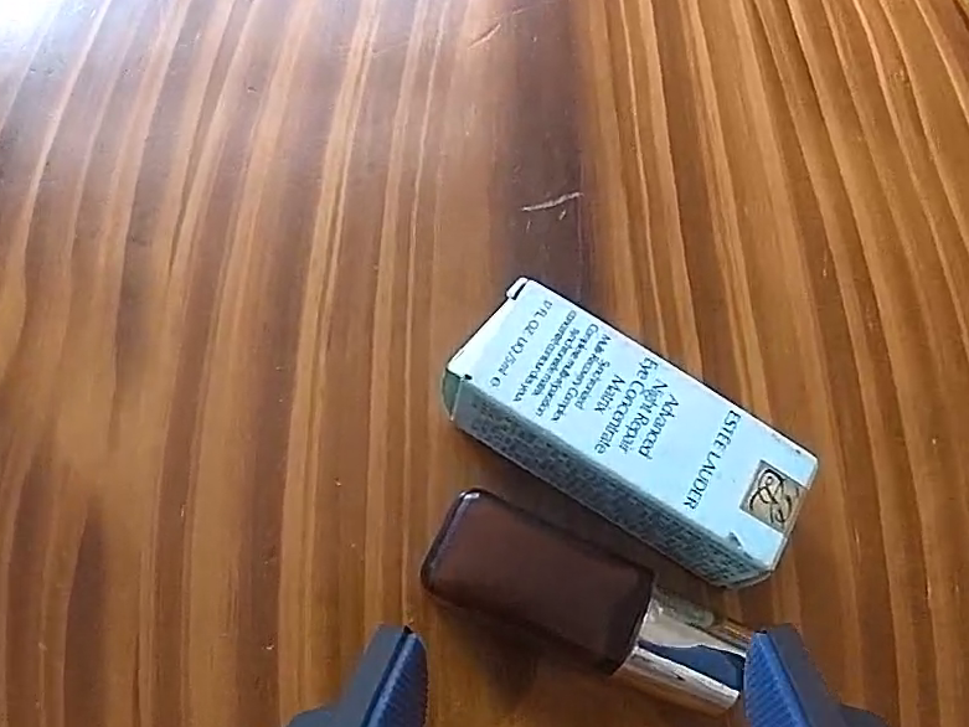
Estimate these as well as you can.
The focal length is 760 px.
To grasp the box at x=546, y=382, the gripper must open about 1 inch.
